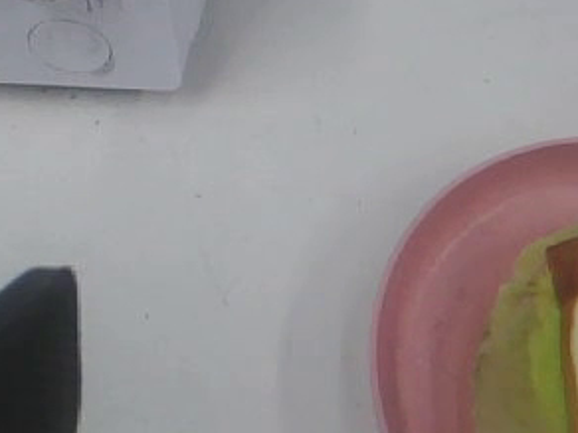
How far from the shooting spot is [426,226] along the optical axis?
16.02 inches

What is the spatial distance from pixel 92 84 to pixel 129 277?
95 millimetres

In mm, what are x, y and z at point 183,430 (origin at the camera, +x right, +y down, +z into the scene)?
(-40, 80, 396)

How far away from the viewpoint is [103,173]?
0.46 metres

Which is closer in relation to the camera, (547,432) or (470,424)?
(547,432)

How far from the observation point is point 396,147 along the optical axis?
46.3 centimetres

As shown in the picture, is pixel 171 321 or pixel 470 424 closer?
pixel 470 424

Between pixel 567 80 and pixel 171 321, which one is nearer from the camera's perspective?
pixel 171 321

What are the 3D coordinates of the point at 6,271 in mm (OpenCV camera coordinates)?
(-118, 22, 435)

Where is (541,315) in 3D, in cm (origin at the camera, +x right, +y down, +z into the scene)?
(9.5, 3.7, 37.6)

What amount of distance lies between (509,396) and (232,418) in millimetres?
106

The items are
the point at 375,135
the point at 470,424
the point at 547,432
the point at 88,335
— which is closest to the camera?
the point at 547,432

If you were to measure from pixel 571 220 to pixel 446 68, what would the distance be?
10.6 centimetres

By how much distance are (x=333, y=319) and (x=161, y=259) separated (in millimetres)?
79

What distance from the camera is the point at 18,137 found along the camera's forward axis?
0.47 metres

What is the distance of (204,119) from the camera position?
0.47m

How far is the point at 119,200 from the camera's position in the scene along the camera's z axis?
0.45 meters

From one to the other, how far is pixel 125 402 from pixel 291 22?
0.21m

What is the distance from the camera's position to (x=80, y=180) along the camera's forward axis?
45.8cm

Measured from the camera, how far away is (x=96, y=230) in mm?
444

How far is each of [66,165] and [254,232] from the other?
3.72 inches

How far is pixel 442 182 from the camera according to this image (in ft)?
1.48

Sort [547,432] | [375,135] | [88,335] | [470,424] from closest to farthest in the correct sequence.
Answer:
[547,432]
[470,424]
[88,335]
[375,135]
